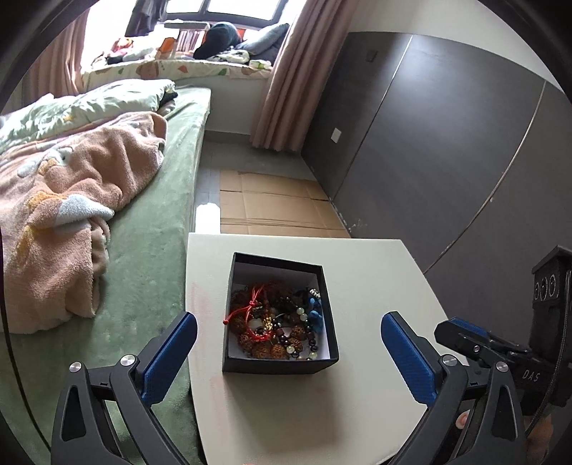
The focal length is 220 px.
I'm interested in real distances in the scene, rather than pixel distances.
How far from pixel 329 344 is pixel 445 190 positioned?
29.86 inches

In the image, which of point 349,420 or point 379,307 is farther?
point 379,307

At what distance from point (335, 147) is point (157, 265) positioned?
1.34 metres

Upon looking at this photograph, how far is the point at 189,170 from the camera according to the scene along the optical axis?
43.8 cm

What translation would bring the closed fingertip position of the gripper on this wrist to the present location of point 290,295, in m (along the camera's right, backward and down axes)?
(0.004, -0.119, 0.019)

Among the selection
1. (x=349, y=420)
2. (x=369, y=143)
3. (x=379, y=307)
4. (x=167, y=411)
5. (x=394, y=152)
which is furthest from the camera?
(x=369, y=143)

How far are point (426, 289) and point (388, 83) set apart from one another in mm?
1060

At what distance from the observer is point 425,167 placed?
0.71 m

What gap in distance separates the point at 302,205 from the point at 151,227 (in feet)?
3.39

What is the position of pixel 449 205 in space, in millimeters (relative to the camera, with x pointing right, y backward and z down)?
(582, -626, -158)

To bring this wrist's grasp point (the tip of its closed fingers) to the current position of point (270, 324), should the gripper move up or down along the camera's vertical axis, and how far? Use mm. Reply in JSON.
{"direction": "down", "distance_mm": 43}

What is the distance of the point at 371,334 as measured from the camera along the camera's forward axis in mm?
279

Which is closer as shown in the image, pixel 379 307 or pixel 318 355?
pixel 318 355

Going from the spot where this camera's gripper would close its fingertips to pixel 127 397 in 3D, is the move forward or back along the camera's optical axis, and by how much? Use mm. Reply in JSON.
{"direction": "back", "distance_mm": 88}

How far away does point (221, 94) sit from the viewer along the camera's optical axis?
124.1 centimetres

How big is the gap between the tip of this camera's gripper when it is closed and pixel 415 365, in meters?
0.08

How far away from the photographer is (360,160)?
1085 millimetres

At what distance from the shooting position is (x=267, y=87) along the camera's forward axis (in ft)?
4.02

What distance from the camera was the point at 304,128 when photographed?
1515 millimetres

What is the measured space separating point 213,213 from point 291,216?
40.0cm

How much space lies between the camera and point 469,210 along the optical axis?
1.796ft

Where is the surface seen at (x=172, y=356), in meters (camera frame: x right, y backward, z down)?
(-0.049, -0.077, 0.046)

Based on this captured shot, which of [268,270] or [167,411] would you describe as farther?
[268,270]

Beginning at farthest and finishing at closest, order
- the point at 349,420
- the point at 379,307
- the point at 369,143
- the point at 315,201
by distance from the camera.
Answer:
1. the point at 315,201
2. the point at 369,143
3. the point at 379,307
4. the point at 349,420

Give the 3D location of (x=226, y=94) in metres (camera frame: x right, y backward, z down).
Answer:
(-0.440, -1.255, -1.109)

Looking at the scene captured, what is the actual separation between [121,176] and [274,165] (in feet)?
4.33

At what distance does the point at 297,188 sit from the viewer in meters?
1.36
